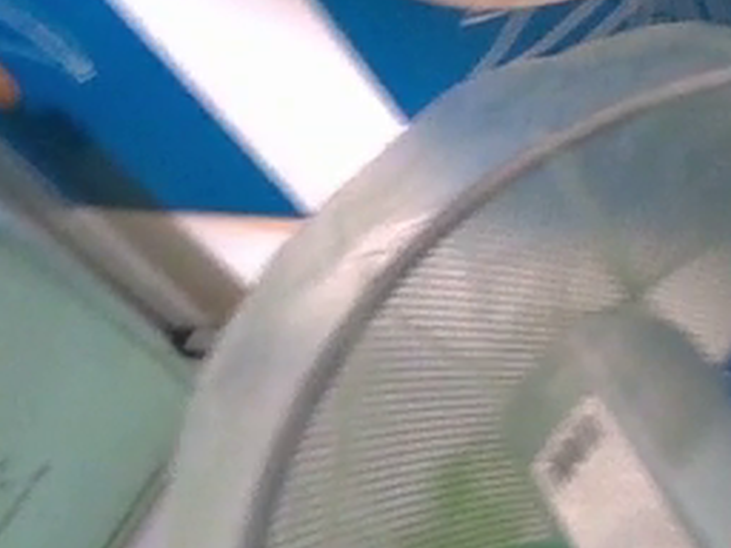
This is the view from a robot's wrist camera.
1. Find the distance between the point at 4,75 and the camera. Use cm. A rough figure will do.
About 69 centimetres.
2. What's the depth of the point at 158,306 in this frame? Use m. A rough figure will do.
About 0.84 metres.
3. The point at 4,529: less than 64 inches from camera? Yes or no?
Yes.
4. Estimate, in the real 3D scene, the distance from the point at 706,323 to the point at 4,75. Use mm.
About 469 millimetres.
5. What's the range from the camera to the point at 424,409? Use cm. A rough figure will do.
About 37 centimetres.
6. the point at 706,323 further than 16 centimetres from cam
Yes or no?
Yes.
